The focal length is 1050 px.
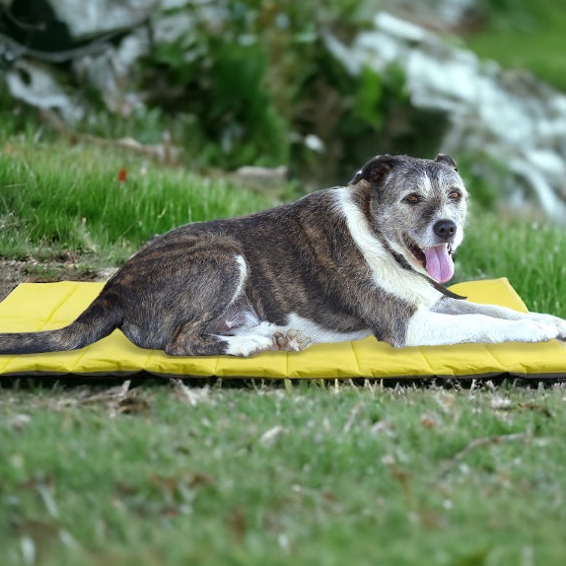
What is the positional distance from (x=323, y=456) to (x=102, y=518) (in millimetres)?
941

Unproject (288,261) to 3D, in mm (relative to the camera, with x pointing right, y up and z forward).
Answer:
(28, 109, 5412)

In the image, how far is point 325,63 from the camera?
446 inches

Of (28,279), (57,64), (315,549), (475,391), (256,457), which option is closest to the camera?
(315,549)

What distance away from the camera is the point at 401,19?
534 inches

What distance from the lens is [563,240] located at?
8219 millimetres

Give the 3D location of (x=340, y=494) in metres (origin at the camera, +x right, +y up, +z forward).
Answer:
(0.20, -0.72, 3.60)

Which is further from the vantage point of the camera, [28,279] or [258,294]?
[28,279]

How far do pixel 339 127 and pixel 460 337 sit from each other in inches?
250

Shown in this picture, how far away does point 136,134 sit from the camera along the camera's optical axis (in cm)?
988

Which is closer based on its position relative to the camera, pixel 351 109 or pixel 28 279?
pixel 28 279

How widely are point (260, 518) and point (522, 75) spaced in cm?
1086

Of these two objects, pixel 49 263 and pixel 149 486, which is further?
pixel 49 263

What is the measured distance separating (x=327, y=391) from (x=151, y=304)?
997mm

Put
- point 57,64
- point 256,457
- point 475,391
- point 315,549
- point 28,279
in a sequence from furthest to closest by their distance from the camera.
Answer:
point 57,64 → point 28,279 → point 475,391 → point 256,457 → point 315,549

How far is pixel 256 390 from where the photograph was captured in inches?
189

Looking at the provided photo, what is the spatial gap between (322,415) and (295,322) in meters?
1.06

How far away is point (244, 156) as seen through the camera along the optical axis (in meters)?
10.3

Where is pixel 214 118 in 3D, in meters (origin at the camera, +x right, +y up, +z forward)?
(-0.69, 1.65, 10.51)

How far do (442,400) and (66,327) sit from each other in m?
1.85

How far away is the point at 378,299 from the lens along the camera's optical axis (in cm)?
533

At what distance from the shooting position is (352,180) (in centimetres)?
561

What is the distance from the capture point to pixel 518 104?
12790 millimetres
